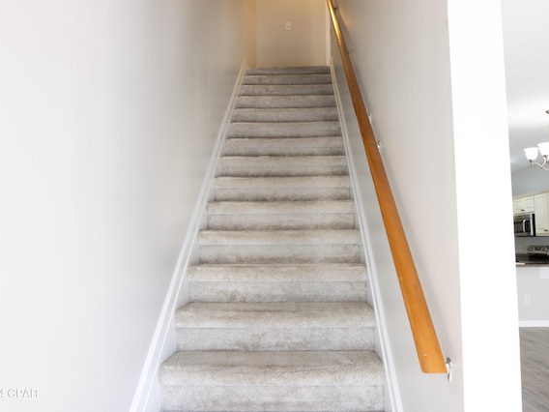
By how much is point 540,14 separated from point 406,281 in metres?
2.39

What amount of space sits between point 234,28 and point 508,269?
418 centimetres

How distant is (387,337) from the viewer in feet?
5.99

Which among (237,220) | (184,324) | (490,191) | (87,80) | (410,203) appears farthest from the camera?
(237,220)

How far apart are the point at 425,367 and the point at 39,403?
1015 millimetres

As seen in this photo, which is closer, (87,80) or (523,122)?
(87,80)

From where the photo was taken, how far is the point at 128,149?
1.59 m

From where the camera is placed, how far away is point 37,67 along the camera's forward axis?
1.04 metres

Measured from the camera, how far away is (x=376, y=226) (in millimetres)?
2107

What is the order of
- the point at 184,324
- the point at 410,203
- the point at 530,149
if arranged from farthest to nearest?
the point at 530,149
the point at 184,324
the point at 410,203

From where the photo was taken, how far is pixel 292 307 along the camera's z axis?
7.21ft

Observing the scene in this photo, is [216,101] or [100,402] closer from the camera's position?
[100,402]

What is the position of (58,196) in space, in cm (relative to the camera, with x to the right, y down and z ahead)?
(-59, -2, 113)

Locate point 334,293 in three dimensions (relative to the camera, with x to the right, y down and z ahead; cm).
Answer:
(34, 50, 234)

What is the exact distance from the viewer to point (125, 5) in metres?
1.58

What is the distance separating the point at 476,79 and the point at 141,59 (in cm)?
131

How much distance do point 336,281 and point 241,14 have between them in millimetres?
3929

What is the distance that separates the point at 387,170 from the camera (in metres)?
1.87

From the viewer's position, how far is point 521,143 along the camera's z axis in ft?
19.8

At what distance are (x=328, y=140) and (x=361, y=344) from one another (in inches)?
74.1

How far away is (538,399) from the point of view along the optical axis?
109 inches

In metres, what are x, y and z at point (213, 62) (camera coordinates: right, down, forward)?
(-0.49, -1.14, 3.27)

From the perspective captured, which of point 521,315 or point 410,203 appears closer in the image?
point 410,203
